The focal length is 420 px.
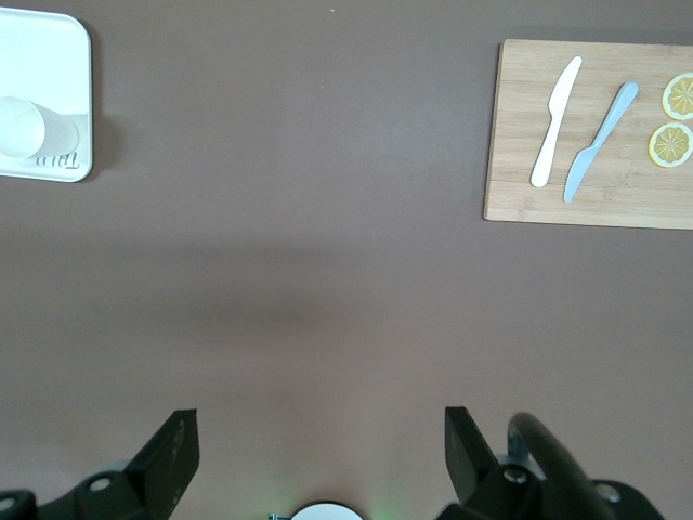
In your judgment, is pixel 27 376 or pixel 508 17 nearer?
pixel 508 17

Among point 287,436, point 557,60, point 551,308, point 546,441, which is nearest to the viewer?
point 546,441

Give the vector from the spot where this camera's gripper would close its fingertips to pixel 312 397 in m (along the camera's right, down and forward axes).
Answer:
(-0.046, 0.152, 0.490)

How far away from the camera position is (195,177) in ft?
1.968

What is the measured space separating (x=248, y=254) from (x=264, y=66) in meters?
0.263

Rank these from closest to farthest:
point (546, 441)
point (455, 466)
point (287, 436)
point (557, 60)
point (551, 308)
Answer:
point (546, 441), point (455, 466), point (557, 60), point (551, 308), point (287, 436)

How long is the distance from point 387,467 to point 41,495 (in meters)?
0.576

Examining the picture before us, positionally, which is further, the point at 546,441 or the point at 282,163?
the point at 282,163

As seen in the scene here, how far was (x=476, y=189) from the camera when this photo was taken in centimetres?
59.6

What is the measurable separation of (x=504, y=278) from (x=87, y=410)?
68.4 cm

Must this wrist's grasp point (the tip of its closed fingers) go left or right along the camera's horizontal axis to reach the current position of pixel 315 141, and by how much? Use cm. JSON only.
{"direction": "left", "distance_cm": 3.6}

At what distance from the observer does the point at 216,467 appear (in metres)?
0.677

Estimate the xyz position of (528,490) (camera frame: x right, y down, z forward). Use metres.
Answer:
(0.043, 0.054, 0.098)

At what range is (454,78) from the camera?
0.570m

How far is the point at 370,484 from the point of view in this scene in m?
0.678

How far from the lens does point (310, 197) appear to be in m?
0.602

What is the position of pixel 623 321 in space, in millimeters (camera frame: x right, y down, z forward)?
(412, 89, 624)

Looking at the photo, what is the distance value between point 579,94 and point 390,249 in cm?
32.9

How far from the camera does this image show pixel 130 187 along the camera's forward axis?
60.4 cm

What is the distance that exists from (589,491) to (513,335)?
57.6 cm

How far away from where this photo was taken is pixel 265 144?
591 millimetres

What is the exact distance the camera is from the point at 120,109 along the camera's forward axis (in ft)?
1.922

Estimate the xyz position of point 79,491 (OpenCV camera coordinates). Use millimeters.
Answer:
(-66, 56, 102)

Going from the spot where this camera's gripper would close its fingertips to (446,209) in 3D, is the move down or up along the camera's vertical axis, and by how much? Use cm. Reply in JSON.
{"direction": "up", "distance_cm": 13.5}

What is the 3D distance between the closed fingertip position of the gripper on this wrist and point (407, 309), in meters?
0.474

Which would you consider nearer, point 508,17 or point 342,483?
point 508,17

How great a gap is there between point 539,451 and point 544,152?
55.1 cm
